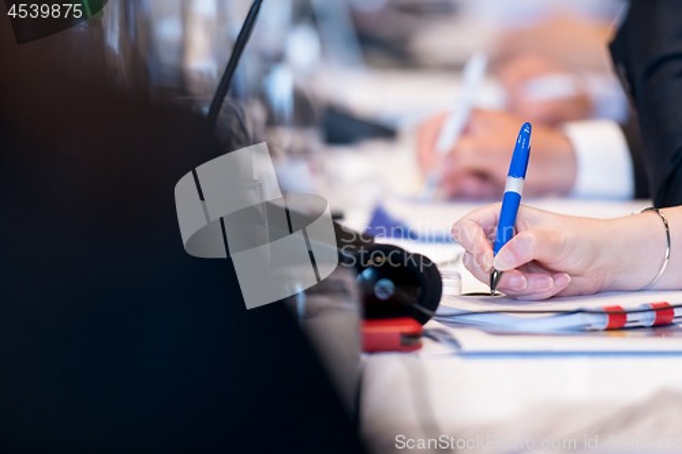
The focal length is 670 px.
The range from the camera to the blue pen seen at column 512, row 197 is 52.5cm.
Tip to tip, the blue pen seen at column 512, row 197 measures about 13.7cm.
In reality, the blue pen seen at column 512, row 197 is 1.2cm wide.
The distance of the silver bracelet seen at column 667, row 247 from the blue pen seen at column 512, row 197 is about 13.9cm.
